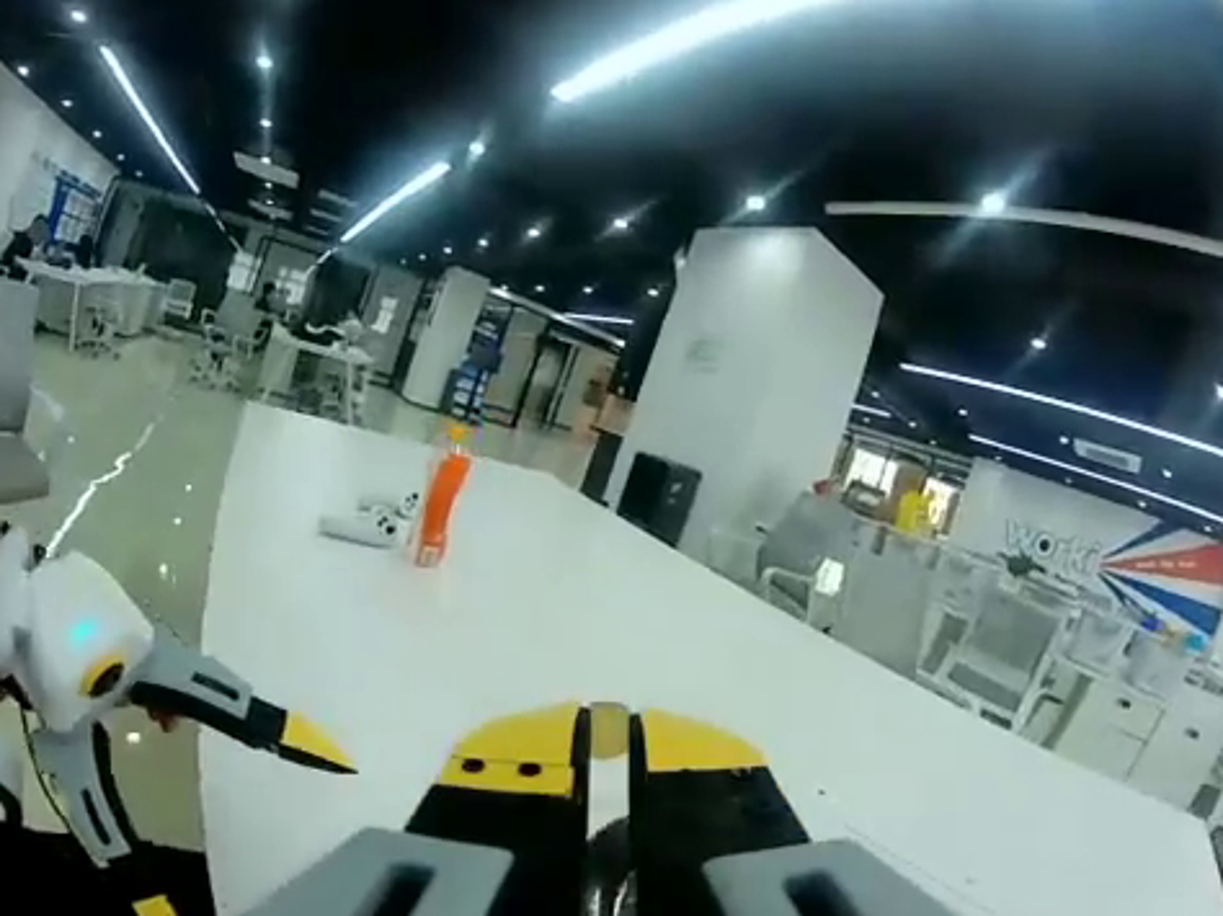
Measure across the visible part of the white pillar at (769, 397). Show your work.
Real size ≈ 141.1 cm
Edge pixels: (651, 358), (844, 422)
Size in the image = √((844 - 651)² + (422 - 358)²) = 203 px
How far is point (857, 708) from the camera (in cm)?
76.5
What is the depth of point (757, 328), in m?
3.151
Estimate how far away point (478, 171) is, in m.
4.115
